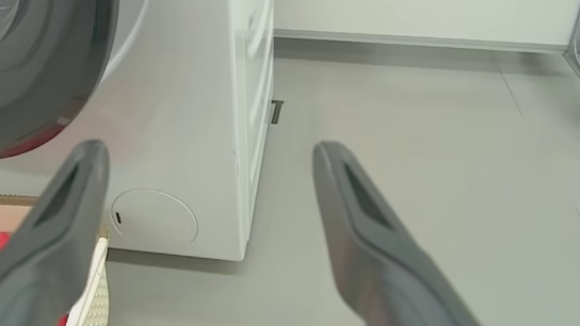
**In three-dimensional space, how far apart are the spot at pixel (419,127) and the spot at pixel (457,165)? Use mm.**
115mm.

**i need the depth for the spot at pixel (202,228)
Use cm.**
62.4cm.

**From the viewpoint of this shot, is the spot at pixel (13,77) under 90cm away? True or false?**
True.

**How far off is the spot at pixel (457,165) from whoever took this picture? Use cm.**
90.1cm.

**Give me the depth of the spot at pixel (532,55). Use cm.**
122.5cm.

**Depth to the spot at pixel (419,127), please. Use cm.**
98.5cm.

